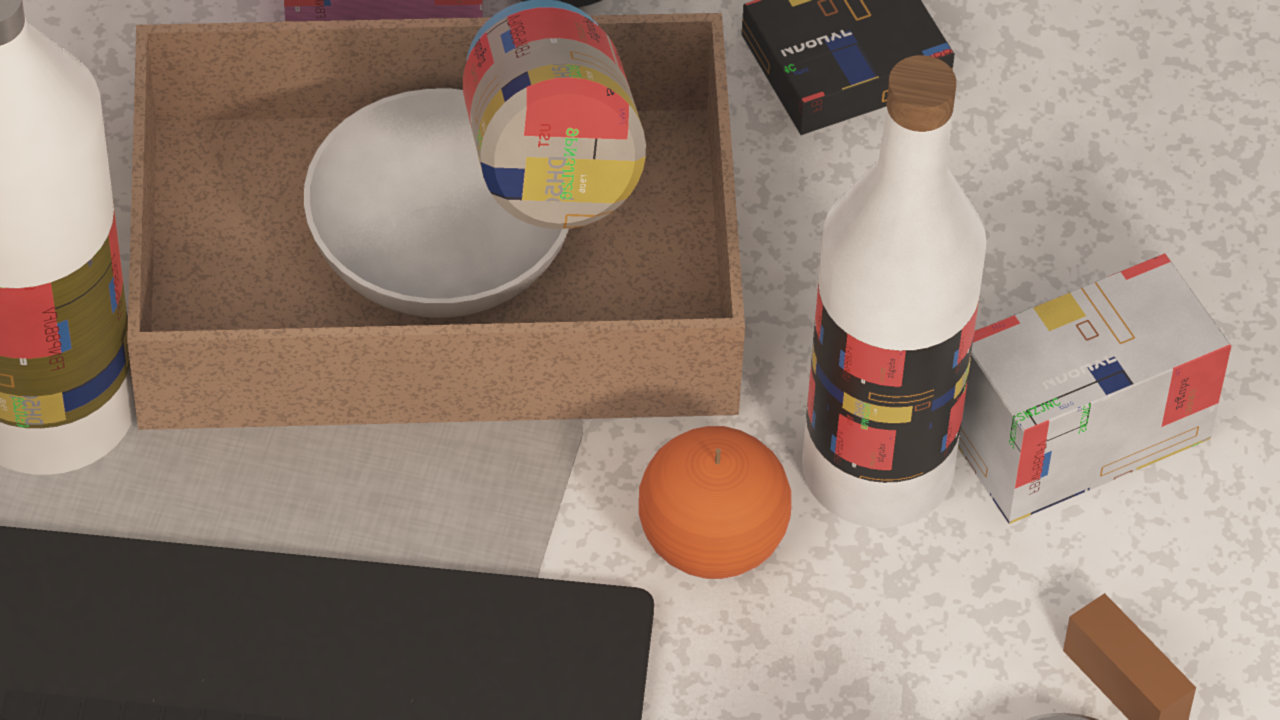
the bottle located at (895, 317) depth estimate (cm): 203
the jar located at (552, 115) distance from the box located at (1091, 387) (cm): 29
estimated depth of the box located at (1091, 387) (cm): 213
